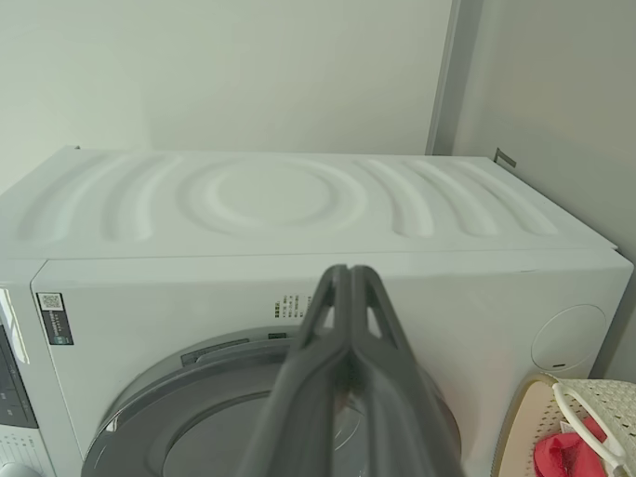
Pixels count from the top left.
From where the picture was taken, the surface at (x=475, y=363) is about 0.544 m away.
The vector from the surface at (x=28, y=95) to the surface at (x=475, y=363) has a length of 0.966 m.
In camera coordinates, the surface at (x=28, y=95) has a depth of 0.940 m.
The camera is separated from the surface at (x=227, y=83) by 0.984 m.
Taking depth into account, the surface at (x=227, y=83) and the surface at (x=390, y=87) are 0.345 m apart.
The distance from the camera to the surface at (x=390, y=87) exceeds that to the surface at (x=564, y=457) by 0.467 m.
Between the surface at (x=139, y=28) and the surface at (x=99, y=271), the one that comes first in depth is the surface at (x=99, y=271).
